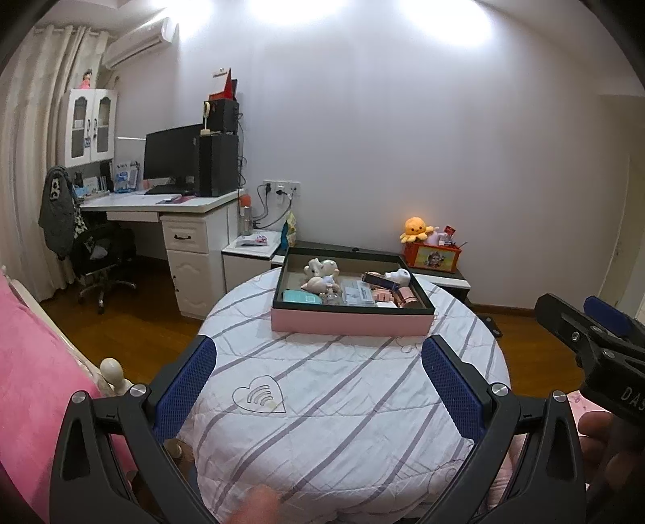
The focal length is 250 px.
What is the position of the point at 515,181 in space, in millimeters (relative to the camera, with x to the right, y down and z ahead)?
(1427, -605, 1283)

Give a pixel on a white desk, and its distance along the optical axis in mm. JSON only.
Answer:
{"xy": [173, 206], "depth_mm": 1115}

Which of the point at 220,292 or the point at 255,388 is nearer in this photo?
the point at 255,388

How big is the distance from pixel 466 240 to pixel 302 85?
150.9 cm

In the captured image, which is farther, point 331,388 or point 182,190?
point 182,190

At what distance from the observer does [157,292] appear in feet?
5.304

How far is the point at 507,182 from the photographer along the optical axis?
51.17 inches

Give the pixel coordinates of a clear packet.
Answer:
(359, 292)

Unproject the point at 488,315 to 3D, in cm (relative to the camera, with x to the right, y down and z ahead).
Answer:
(142.2, 41.7, 166.7)

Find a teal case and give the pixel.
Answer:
(301,297)

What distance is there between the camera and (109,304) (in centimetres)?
135.6

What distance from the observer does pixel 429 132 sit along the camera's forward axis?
1280 mm

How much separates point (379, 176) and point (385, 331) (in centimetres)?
126.5

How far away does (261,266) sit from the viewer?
4.499ft

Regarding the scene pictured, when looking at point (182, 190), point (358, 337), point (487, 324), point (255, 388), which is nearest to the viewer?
point (255, 388)

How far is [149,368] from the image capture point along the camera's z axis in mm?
1001

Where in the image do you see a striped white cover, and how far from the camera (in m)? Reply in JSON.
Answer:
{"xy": [343, 403], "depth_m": 0.280}

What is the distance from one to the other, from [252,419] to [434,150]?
1.629m

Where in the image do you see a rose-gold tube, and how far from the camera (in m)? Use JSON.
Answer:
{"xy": [407, 296], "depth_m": 0.450}

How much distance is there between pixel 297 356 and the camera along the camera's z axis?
354 millimetres

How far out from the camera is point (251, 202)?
63.32 inches

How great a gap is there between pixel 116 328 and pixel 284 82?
191.7 cm

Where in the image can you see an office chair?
(101, 258)
